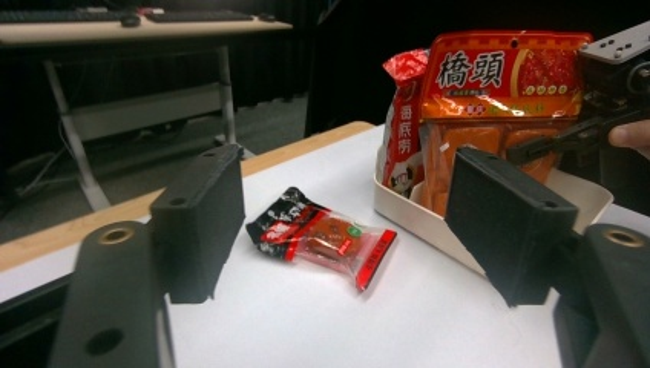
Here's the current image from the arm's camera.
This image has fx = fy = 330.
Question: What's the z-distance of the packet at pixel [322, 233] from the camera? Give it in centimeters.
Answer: 37.8 cm.

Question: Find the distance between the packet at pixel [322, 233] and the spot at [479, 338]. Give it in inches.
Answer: 7.2 in.

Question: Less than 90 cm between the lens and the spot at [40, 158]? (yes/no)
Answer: No.

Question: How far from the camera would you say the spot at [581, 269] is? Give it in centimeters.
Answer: 6.7 cm.

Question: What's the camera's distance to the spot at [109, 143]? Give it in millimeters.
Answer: 1962 mm.

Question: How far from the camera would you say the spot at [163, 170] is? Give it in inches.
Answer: 70.0 in.

